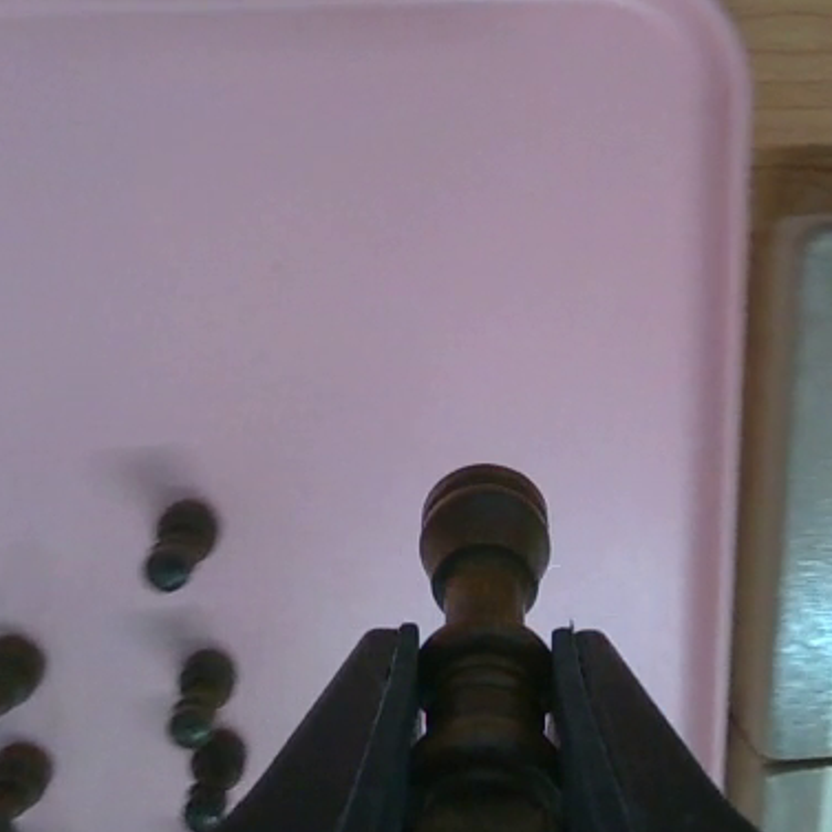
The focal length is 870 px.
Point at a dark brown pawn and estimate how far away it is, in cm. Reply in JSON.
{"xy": [208, 674], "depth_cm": 23.1}
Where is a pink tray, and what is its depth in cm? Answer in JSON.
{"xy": [285, 235], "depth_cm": 21.0}
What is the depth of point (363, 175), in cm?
20.8
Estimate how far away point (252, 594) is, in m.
0.232
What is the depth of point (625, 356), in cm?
22.5
